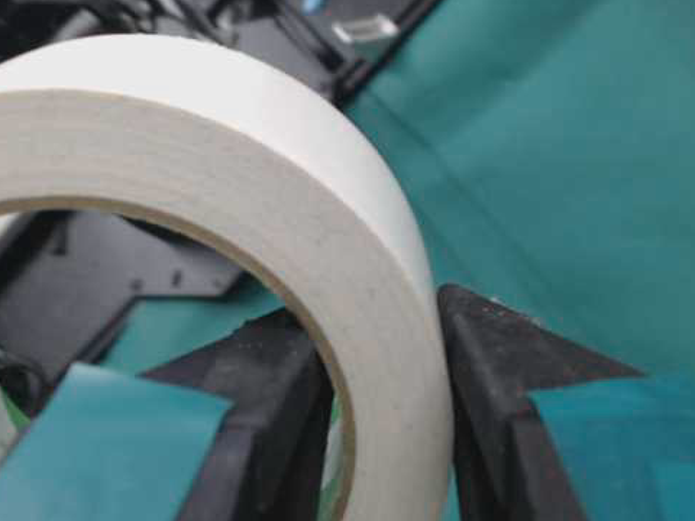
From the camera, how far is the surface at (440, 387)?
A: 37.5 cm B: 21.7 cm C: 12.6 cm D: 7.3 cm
C
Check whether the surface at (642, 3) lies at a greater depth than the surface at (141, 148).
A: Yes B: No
A
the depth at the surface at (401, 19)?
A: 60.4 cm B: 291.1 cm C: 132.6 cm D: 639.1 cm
A
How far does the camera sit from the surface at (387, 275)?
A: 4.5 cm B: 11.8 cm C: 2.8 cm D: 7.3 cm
B
